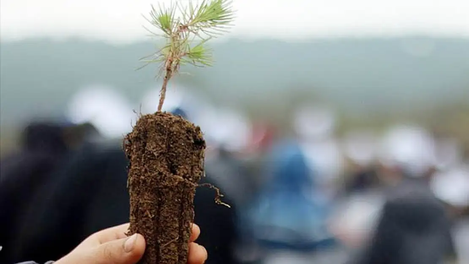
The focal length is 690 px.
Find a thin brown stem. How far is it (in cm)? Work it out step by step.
Pixel: (165, 83)
Edges: (159, 111), (170, 58)
Size in the image = √((170 − 159)² + (111 − 58)²) = 54 px
Actual size ≈ 3.9 cm
Distance from the camera = focal length × actual size ÷ size in the image = 690 × 3.9 ÷ 54 = 49.8 cm
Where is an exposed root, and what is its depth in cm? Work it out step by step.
Pixel: (218, 194)
Edges: (205, 183), (229, 208)
Size in the image = √((229 − 205)² + (208 − 183)²) = 35 px
Actual size ≈ 2.5 cm
Distance from the camera = focal length × actual size ÷ size in the image = 690 × 2.5 ÷ 35 = 49.3 cm
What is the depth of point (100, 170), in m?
0.700
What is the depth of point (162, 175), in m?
0.473
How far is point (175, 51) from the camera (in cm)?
50.6
